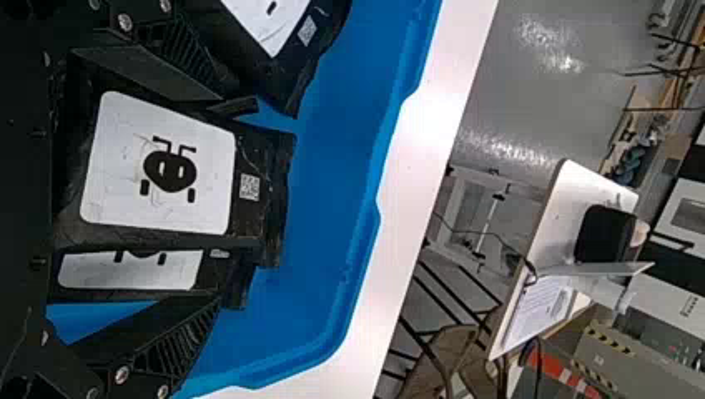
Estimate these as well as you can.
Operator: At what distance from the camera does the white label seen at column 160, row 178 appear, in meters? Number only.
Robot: 0.165
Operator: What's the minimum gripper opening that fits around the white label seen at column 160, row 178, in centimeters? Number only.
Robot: 6.5
